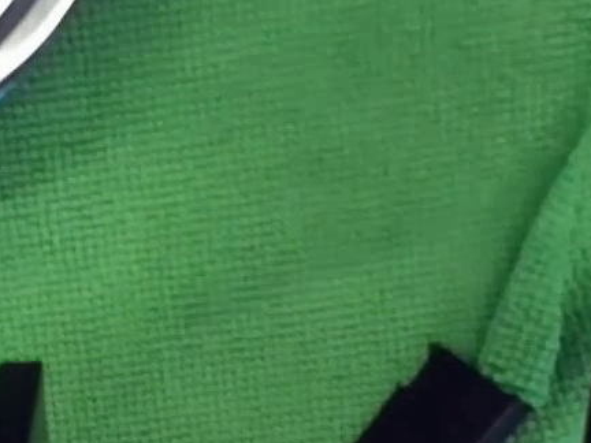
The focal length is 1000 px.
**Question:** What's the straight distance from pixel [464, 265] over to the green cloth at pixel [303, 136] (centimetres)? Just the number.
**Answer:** 3.7

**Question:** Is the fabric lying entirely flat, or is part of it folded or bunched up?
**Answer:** Part of the fabric is folded or bunched up along the right side, while the rest lies mostly flat.

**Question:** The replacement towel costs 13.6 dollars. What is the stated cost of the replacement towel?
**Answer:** The stated cost of the replacement towel is 13.6 dollars.

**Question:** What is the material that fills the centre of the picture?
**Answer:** Green woven-textured cloth

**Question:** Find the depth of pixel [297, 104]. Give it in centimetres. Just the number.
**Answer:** 18.7

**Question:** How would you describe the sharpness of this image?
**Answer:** Soft and somewhat blurry

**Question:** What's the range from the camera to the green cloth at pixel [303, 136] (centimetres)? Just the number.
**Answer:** 18.8

